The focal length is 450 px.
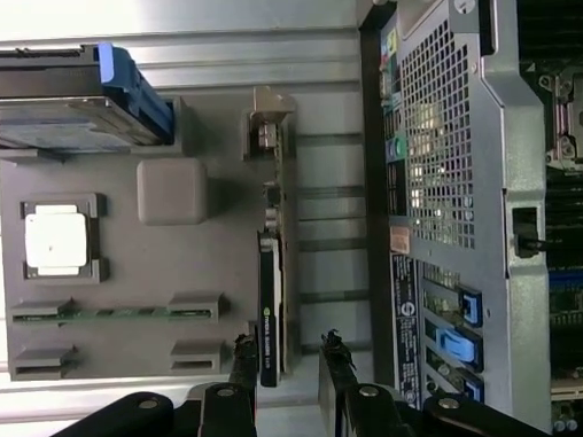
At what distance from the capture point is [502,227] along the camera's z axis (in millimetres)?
182

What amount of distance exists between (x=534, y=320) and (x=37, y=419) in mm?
349

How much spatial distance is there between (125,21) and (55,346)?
0.249 meters

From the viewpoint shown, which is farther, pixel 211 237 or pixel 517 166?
pixel 211 237

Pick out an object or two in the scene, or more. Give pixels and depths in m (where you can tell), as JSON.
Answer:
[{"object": "tray", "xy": [132, 176]}, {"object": "gpu", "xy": [267, 307], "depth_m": 0.262}]

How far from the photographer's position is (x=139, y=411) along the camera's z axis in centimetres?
9.3

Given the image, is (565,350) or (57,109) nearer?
(57,109)

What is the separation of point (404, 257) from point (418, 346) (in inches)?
2.61

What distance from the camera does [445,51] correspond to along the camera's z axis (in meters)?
0.225

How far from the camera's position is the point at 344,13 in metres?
0.340

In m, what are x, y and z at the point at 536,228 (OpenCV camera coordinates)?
(0.096, 0.004, 0.182)

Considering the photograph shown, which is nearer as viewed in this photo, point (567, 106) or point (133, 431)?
point (133, 431)

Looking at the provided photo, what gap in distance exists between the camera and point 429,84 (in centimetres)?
24.8

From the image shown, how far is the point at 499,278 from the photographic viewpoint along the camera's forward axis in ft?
0.612

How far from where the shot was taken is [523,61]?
0.332 meters

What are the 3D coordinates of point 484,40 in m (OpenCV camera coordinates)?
(0.082, -0.075, 0.194)

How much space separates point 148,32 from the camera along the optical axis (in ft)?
1.087

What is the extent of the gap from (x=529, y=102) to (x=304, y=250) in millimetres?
198
